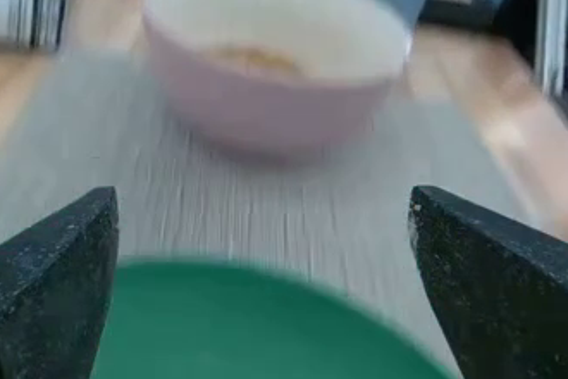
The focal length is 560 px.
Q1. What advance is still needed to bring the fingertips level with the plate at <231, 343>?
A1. 4.1 inches or so.

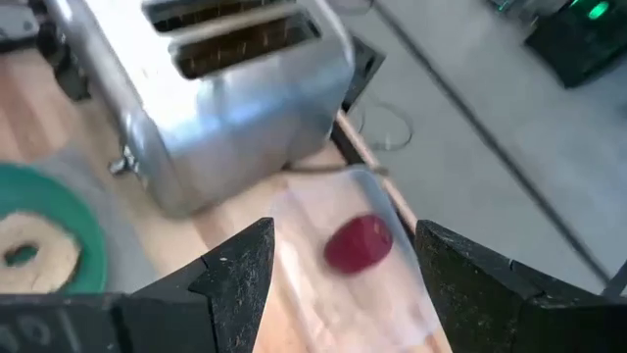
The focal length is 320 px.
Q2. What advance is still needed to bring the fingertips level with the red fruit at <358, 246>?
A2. 8.5 inches or so.

